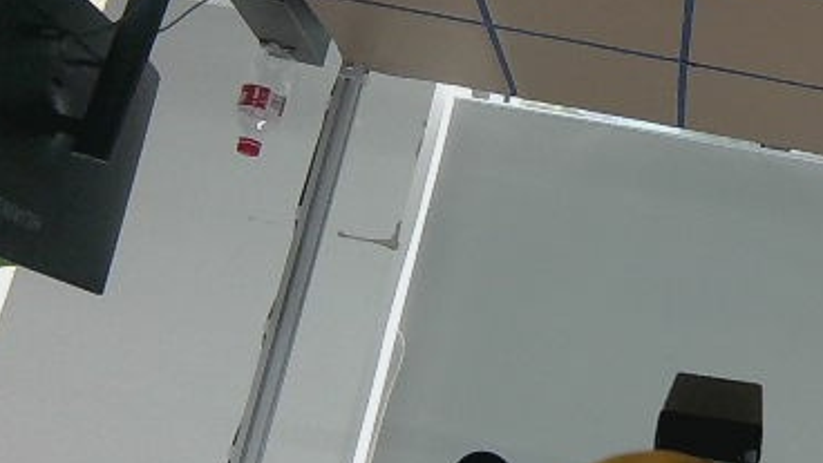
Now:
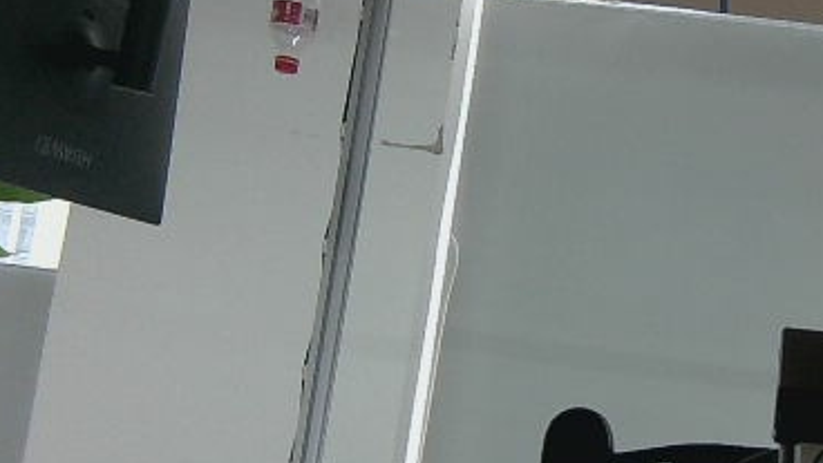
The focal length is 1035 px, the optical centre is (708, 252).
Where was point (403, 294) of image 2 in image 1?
[343, 385]
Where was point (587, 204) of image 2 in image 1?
[537, 307]
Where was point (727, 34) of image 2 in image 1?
[687, 154]
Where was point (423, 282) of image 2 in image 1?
[365, 375]
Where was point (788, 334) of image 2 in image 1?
moved
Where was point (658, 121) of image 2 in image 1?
[614, 230]
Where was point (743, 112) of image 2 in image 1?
[698, 227]
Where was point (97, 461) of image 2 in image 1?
out of view
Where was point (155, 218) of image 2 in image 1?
[97, 287]
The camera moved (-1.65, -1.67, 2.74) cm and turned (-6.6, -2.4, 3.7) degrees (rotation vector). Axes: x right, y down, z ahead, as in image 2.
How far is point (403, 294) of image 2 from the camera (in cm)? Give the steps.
In image 1: (343, 385)
Lens distortion: small
Without the rotation = (343, 385) rotated by (6.6, 2.4, -3.7) degrees = (399, 285)
Shift in y = 285 - 294 = -9 px, too small to triangulate
Estimated depth ≈ 241.1 cm
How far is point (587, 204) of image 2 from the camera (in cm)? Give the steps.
In image 1: (537, 307)
Lens distortion: small
Without the rotation = (537, 307) rotated by (6.6, 2.4, -3.7) degrees = (581, 197)
Shift in y = 197 - 204 = -7 px, too small to triangulate
Estimated depth ≈ 241.7 cm
